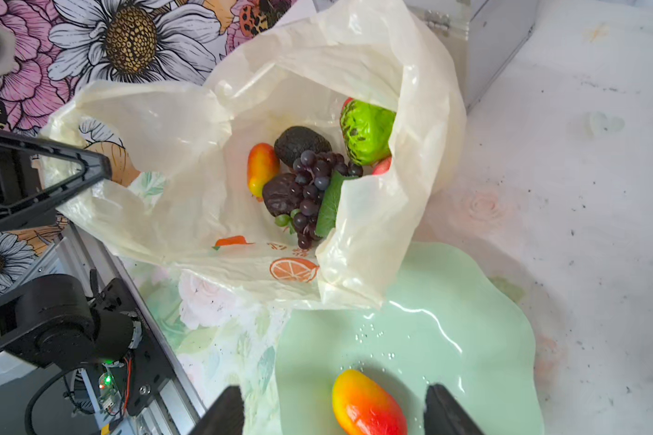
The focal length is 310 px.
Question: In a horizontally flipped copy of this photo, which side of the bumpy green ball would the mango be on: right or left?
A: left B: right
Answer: B

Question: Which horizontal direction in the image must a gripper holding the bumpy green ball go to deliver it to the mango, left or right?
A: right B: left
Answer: B

